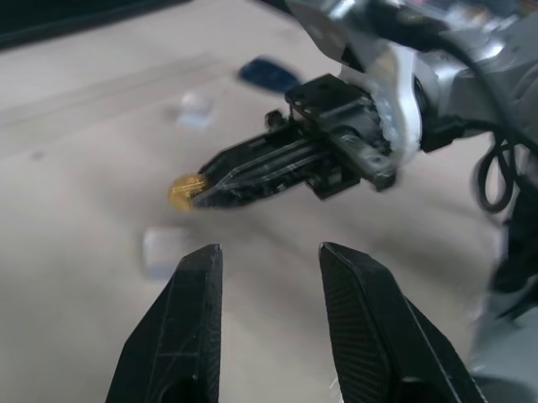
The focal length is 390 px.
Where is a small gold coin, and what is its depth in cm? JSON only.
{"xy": [181, 191], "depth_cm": 20.4}
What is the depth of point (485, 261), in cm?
33.2
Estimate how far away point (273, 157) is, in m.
0.202
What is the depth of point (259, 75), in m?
0.463
